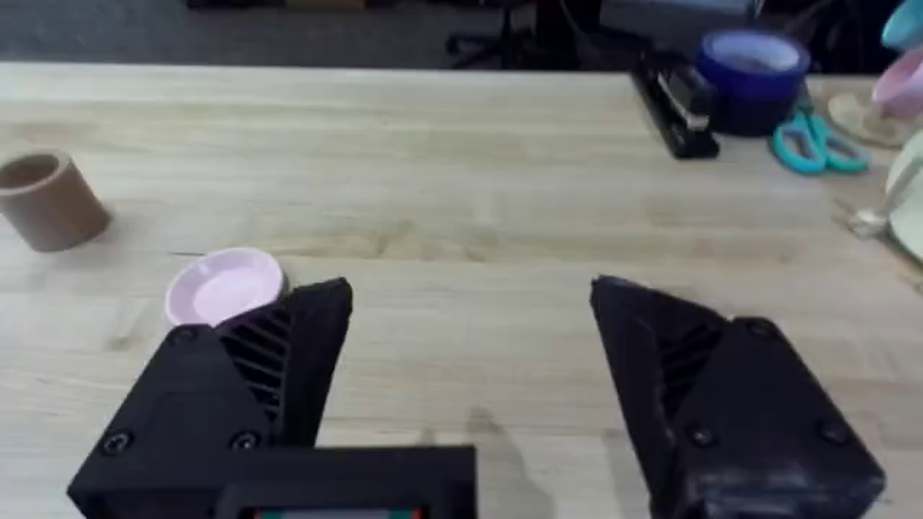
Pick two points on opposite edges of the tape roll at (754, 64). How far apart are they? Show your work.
True size ≈ 10.9 cm
Edge pixels: (753, 30), (753, 136)
Size in the image = 136 - 30 = 106 px
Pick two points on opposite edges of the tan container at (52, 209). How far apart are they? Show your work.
True size ≈ 7.8 cm
Edge pixels: (17, 158), (75, 245)
Size in the image = sqrt((75 - 17)^2 + (245 - 158)^2) = 105 px
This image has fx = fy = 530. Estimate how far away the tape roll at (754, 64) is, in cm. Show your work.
Depth = focal length * true size / size in the image = 530 * 10.9 / 106 = 54.5 cm
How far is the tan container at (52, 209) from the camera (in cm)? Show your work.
Depth = focal length * true size / size in the image = 530 * 7.8 / 105 = 39.4 cm
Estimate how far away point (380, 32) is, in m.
2.819
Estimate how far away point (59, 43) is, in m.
2.715
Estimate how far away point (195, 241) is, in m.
0.422
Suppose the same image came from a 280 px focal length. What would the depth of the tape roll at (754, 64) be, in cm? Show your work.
Depth = focal length * true size / size in the image = 280 * 10.9 / 106 = 28.8 cm
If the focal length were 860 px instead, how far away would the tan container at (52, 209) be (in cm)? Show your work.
Depth = focal length * true size / size in the image = 860 * 7.8 / 105 = 63.9 cm
